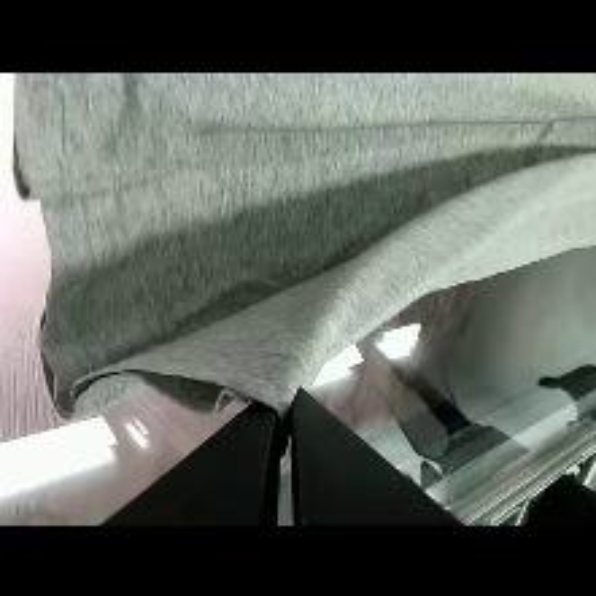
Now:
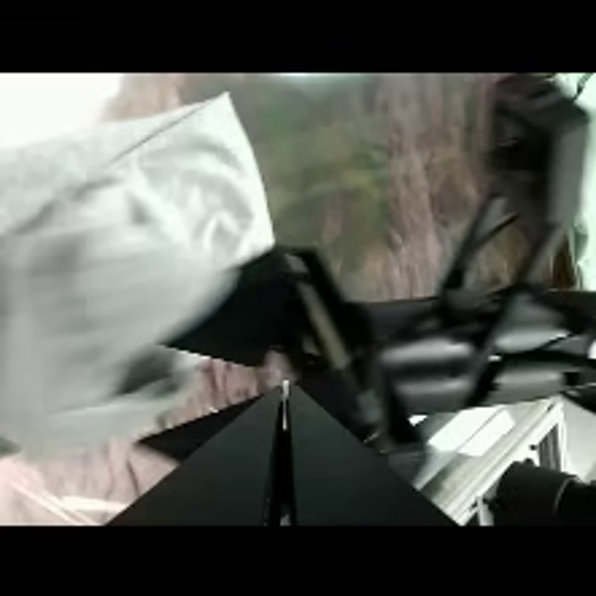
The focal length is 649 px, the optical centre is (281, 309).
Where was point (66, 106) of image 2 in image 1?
out of view
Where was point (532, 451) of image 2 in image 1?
[578, 468]
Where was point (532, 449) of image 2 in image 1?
[579, 466]
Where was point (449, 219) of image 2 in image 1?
out of view
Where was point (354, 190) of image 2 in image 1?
out of view
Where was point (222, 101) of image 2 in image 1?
out of view
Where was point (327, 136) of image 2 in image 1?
out of view
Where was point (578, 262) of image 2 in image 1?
out of view
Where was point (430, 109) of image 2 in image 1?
out of view
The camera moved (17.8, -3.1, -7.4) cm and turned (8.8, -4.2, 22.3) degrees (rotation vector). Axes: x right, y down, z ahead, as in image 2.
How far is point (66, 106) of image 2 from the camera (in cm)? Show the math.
Same point in image 1: out of view, so can't triangulate
Estimated depth ≈ 37.8 cm
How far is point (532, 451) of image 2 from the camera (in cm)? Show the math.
Same point in image 1: (578, 468)
Lens distortion: small
Without the rotation = (578, 468) rotated by (-8.8, 4.2, -22.3) degrees = (711, 437)
Shift in x = 711 − 532 = 179 px
Pixels from centre = 711 − 281 = 430 px
Depth = (focal length × move right − pixels from centre × move ahead) ÷ shift = (649 × 17.8 − 430 × (-7.4)) ÷ 179 = (11552.2 − (-3182)) ÷ 179 = 14734.2 ÷ 179 = 82.3 cm
